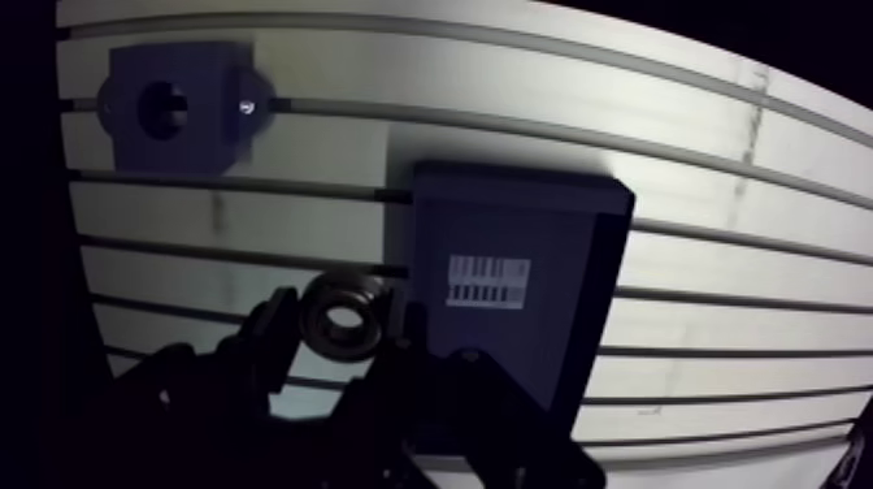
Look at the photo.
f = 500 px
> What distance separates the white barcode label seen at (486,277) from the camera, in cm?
It's about 31 centimeters away.
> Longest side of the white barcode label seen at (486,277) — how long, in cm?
I'd say 5 centimeters.
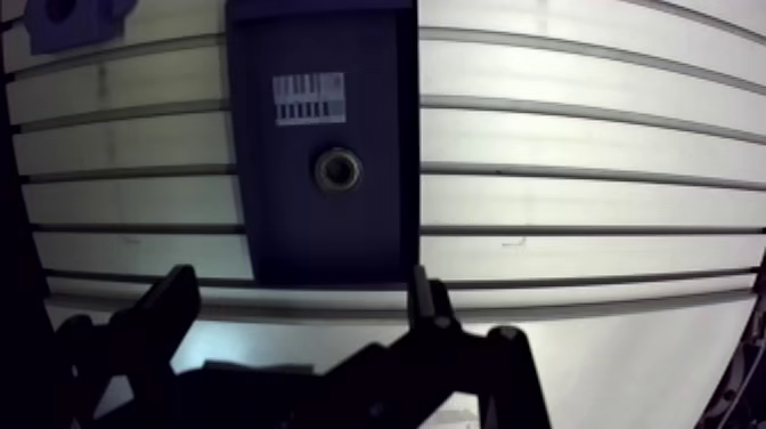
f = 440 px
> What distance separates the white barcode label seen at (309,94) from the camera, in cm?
It's about 29 centimeters away.
